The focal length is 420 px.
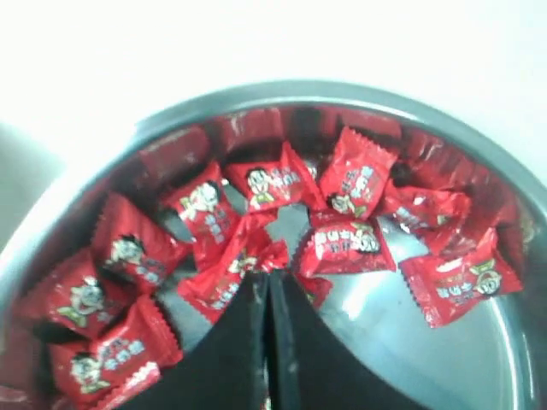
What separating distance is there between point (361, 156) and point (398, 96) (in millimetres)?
28

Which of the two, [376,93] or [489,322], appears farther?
[489,322]

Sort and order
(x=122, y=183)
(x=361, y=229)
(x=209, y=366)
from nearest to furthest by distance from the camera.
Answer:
(x=209, y=366), (x=122, y=183), (x=361, y=229)

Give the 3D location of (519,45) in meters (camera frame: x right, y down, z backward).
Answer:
(0.123, -0.072, -0.212)

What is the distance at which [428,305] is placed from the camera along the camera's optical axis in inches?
7.21

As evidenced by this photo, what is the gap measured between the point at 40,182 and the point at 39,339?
66 millimetres

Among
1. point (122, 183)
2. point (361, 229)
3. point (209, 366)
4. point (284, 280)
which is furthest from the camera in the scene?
point (361, 229)

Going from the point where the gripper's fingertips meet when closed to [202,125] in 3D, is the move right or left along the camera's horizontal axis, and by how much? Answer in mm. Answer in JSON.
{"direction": "left", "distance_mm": 23}

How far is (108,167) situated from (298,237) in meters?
0.085

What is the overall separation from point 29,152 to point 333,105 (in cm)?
13.0

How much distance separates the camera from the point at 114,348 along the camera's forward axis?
155 millimetres

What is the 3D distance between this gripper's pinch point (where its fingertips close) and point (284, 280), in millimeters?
16

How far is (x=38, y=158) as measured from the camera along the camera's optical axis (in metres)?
0.181

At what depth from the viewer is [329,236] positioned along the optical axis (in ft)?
0.570

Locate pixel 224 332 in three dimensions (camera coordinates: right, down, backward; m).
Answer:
(-0.009, 0.028, -0.082)

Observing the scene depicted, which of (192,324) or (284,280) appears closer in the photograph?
(284,280)

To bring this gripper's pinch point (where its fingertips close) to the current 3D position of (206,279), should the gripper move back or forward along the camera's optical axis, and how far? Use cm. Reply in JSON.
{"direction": "forward", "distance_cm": 4.5}

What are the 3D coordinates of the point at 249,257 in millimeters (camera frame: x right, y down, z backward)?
(-9, 27, -168)

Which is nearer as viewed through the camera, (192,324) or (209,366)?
(209,366)

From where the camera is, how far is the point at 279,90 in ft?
0.485

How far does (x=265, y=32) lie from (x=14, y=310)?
0.496 feet

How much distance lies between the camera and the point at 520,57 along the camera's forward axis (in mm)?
212

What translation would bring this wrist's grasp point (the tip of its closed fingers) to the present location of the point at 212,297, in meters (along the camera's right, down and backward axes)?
(-0.023, 0.010, -0.044)

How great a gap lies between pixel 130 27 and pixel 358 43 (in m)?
0.106

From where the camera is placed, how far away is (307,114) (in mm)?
157

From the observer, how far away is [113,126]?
187 millimetres

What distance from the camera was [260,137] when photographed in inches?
6.59
